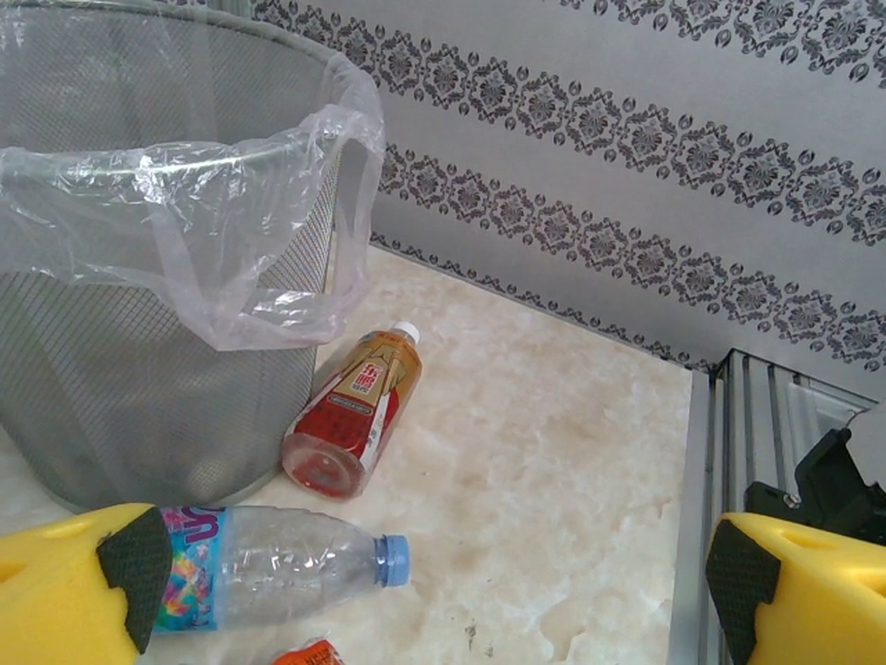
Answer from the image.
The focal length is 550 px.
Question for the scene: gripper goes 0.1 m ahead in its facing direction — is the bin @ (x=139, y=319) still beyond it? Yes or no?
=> Yes
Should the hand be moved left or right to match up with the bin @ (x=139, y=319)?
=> Left
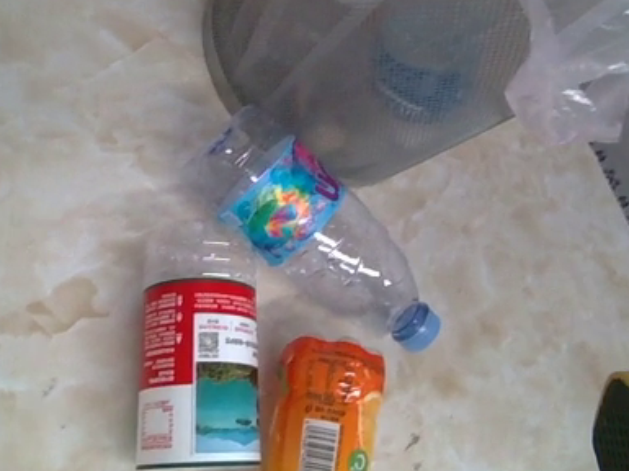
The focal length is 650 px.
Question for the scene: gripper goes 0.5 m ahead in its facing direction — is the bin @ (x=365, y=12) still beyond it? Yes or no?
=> No
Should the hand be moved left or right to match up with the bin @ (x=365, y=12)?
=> Right
